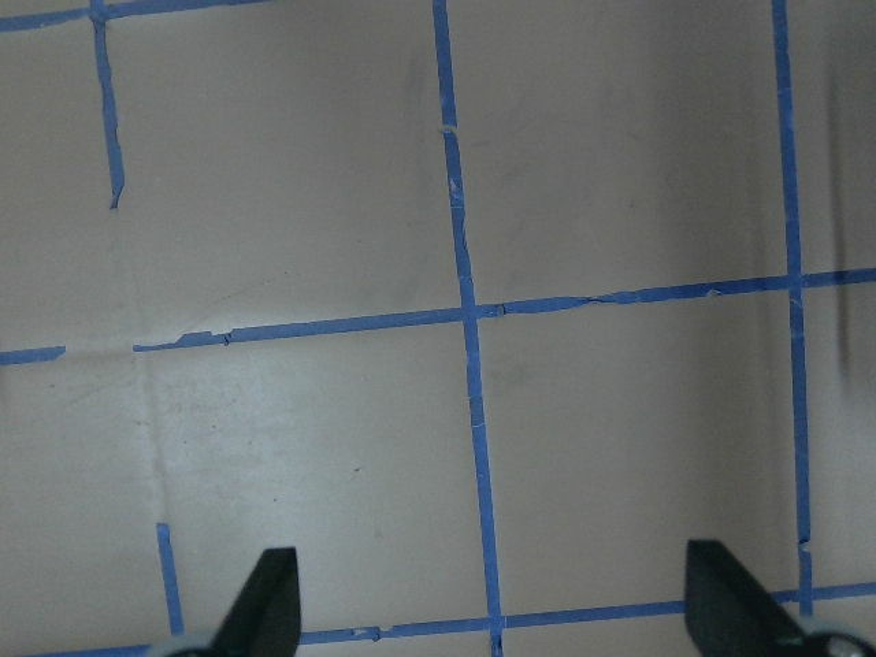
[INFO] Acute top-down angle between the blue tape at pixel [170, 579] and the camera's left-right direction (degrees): 84
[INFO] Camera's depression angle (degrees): 85
